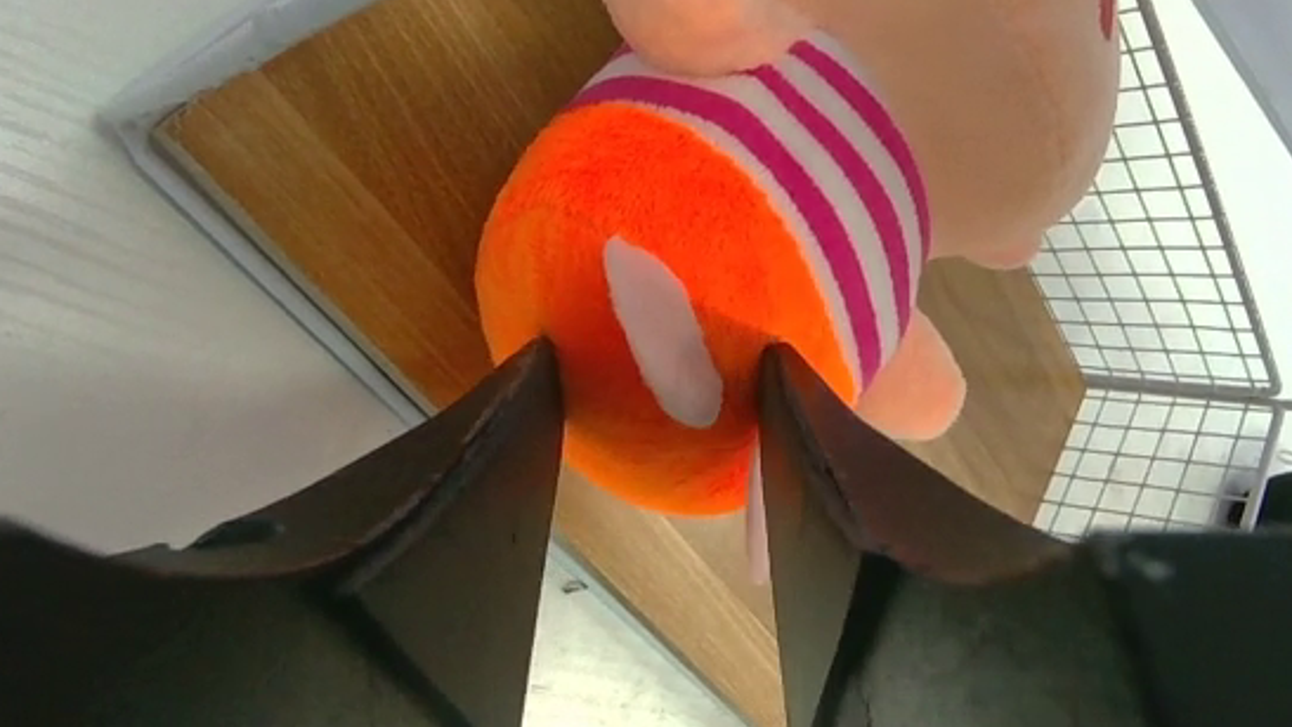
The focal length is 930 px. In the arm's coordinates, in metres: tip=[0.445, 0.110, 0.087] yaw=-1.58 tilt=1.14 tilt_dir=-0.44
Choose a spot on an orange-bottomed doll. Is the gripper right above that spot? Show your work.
Orange-bottomed doll: pixel (761, 230)
Spot straight below the gripper: (665, 358)
Error right in the image ≈ 0.004 m
Error up in the image ≈ 0.019 m
Image right, in the arm's axes = (cos(yaw), sin(yaw)) = (cos(-1.58), sin(-1.58)) = (-0.009, -1.000)
Image up, in the arm's axes = (-sin(yaw), cos(yaw)) = (1.000, -0.009)
Move = error right × image right + error up × image up = 0.004 × (-0.009, -1.000) + 0.019 × (1.000, -0.009) = (0.019, -0.004) m
Goal = tip + move = (0.445, 0.110) + (0.019, -0.004) = (0.464, 0.106) m
Distance to move = √(0.019² + (-0.004)²) = 0.019 m
Lined up (within 0.02 m)? 0.019 < 0.02, so yes
